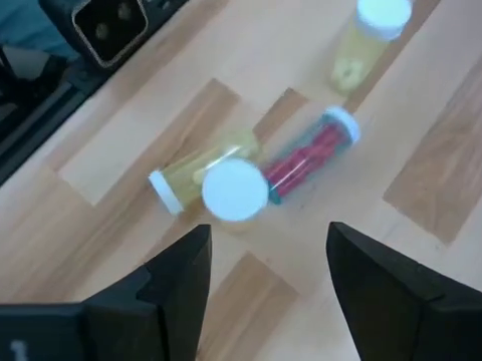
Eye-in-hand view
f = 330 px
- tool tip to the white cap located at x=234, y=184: 3 centimeters
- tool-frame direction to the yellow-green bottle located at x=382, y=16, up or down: Up
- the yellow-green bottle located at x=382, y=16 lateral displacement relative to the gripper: Right by 6 centimeters
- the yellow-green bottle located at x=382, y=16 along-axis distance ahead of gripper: 8 centimeters
